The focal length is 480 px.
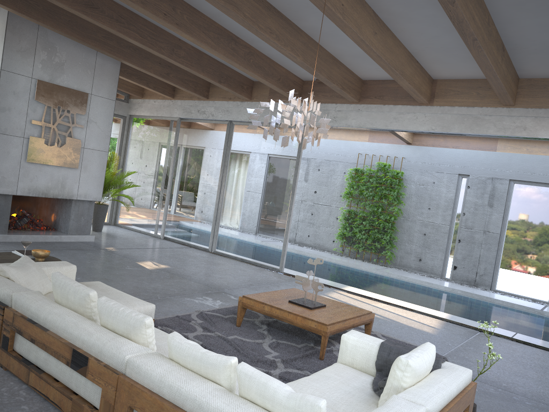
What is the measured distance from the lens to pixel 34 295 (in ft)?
11.0

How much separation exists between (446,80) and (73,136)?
20.4 ft

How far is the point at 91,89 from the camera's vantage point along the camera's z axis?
851cm

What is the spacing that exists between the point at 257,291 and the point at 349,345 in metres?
3.41

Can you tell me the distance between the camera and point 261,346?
4.60 m

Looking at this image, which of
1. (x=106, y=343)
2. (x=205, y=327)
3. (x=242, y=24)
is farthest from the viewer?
(x=242, y=24)

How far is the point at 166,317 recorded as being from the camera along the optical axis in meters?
5.03

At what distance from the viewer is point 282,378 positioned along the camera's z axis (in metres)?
3.88

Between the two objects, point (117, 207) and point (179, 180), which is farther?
point (117, 207)

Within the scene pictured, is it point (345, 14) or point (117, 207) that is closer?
point (345, 14)

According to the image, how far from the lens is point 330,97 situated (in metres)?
8.20

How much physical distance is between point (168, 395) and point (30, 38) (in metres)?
7.15

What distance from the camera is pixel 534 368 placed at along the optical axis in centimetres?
530

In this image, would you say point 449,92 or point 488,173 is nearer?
point 449,92

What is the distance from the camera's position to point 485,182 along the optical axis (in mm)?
10665

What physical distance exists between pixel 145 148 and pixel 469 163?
7531 millimetres

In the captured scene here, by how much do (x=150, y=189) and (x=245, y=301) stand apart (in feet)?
21.8

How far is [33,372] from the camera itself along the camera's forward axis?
309 centimetres

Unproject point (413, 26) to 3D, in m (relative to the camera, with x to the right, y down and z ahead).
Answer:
(1.63, -2.10, 5.56)

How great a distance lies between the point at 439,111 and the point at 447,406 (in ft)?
17.0

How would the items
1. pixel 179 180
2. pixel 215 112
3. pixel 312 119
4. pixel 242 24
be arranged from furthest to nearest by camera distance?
1. pixel 179 180
2. pixel 215 112
3. pixel 242 24
4. pixel 312 119

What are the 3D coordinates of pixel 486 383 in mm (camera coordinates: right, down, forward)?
(2039, 1704, 4573)

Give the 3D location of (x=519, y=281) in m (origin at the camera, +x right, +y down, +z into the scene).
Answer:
(5.27, 1.63, 10.21)
